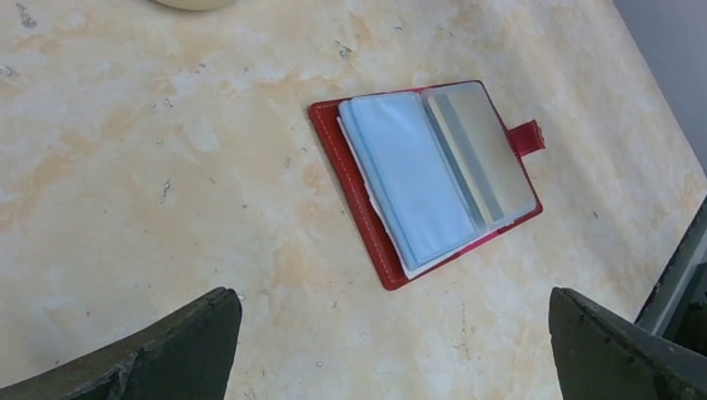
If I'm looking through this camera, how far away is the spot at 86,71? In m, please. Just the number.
0.224
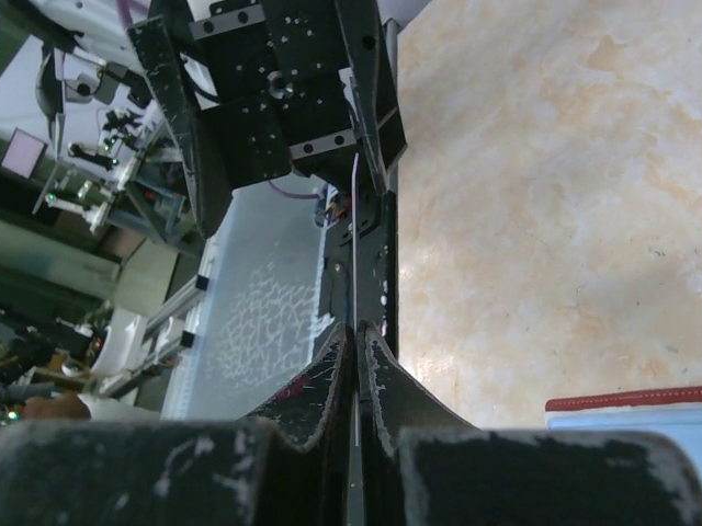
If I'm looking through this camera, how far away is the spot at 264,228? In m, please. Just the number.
0.822
